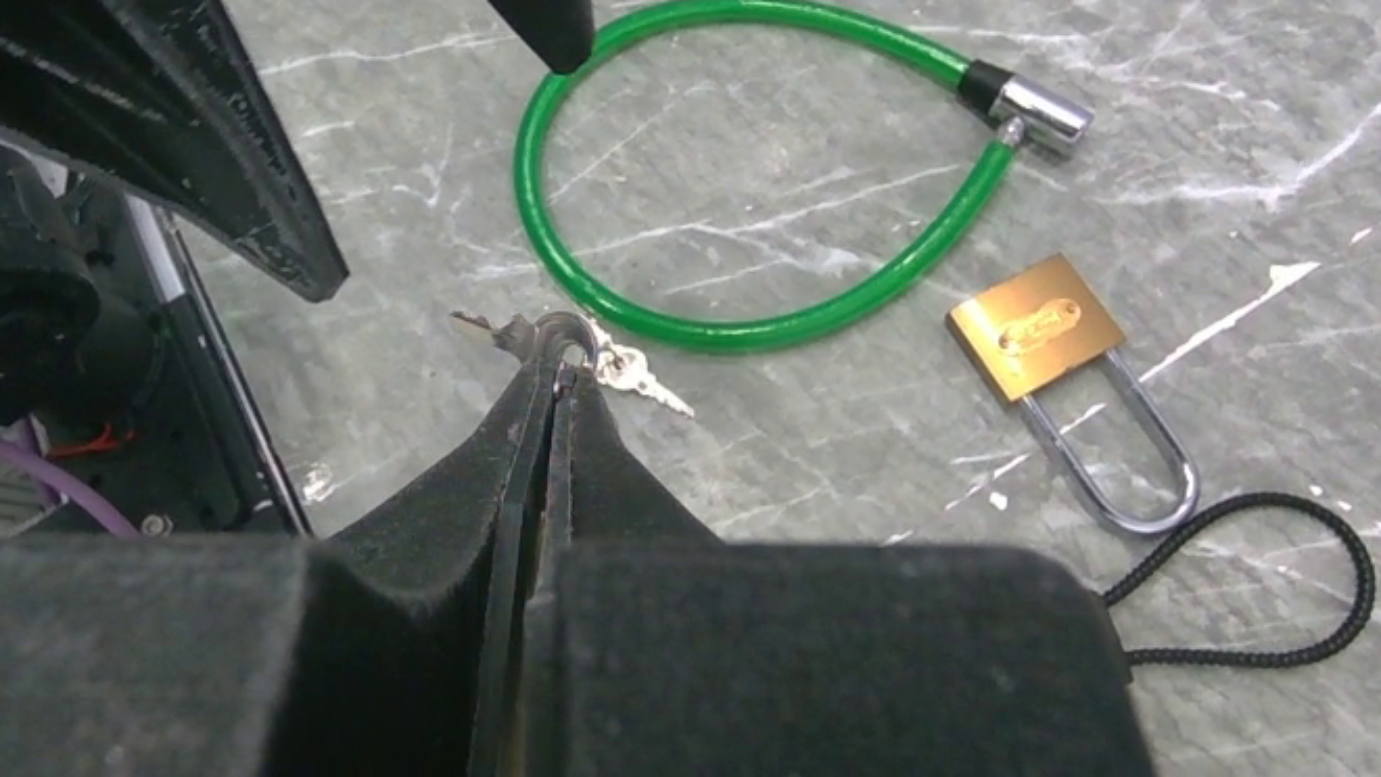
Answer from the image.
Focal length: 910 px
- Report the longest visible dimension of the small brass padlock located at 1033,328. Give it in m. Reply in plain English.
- 0.112 m, roughly.
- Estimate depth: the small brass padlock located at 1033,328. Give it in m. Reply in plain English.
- It's 0.376 m away.
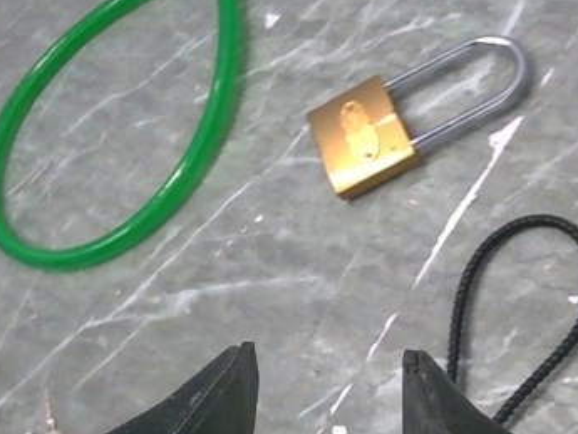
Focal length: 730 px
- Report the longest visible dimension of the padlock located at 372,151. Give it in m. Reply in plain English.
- 0.114 m, roughly.
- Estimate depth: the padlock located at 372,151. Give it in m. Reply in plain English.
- It's 0.368 m away.
